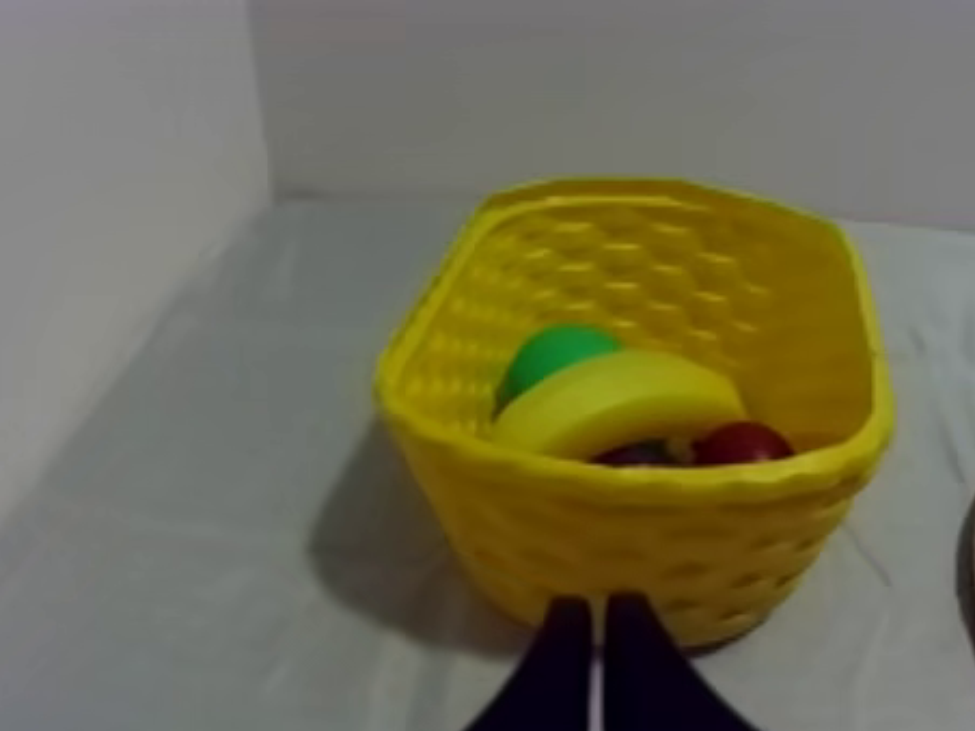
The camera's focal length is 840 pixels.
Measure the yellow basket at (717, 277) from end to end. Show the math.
True size ≈ 17.5 cm
Opposite edges: (378, 368), (884, 443)
Size in the image = √((884 − 378)² + (443 − 368)²) = 512 px
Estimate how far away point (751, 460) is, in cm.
32.8
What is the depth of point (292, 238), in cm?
62.4
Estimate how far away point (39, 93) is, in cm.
37.6
